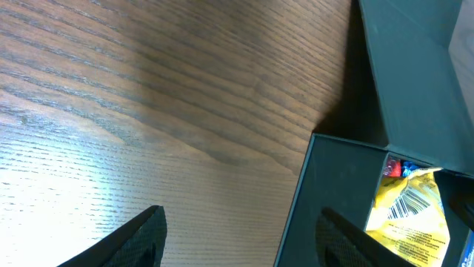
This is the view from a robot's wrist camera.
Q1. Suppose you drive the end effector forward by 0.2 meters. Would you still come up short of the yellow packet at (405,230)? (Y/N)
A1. N

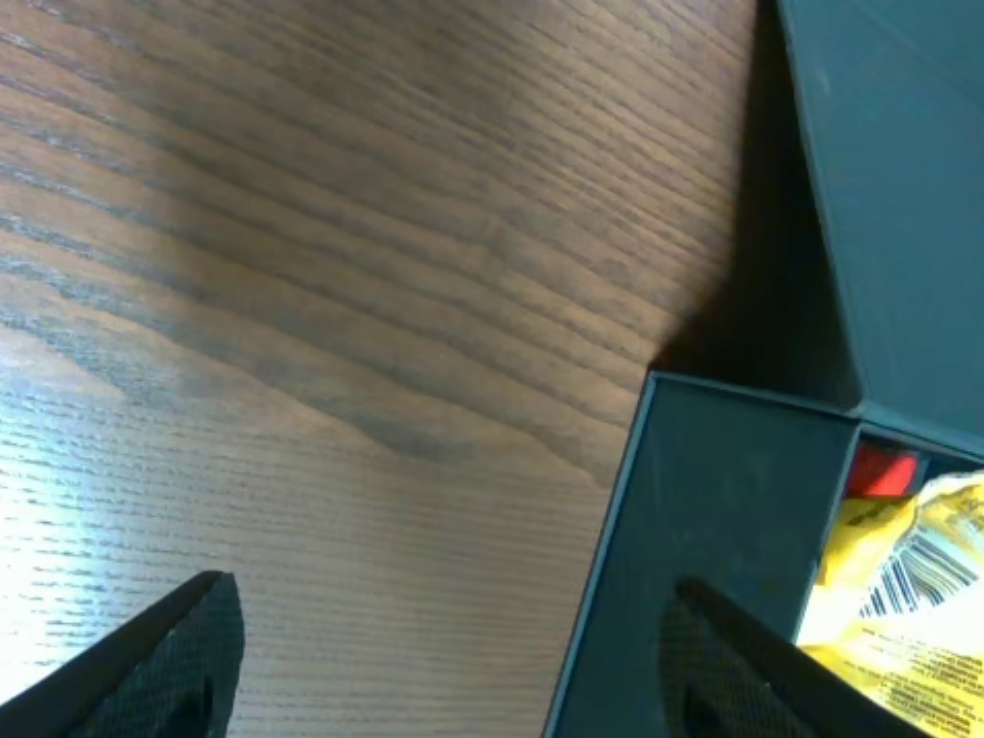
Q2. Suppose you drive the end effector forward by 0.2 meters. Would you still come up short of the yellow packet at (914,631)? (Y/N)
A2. N

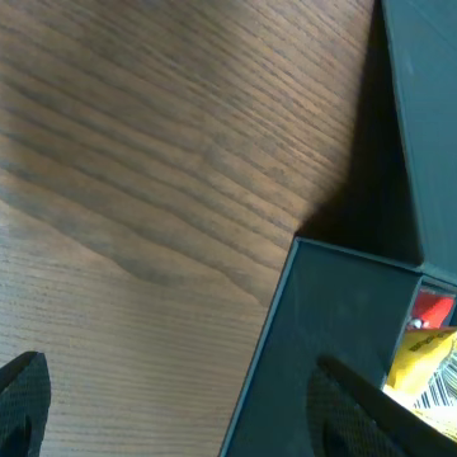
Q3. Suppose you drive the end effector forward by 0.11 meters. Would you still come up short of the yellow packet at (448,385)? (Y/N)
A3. N

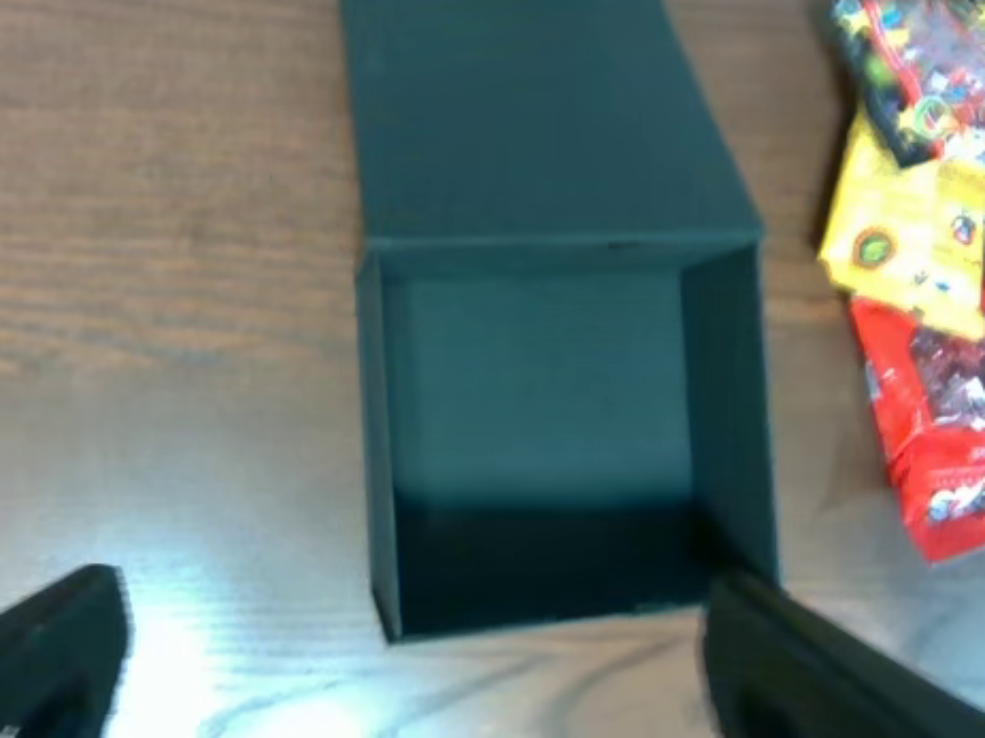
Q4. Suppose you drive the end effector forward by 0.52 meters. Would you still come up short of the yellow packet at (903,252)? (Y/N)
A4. N

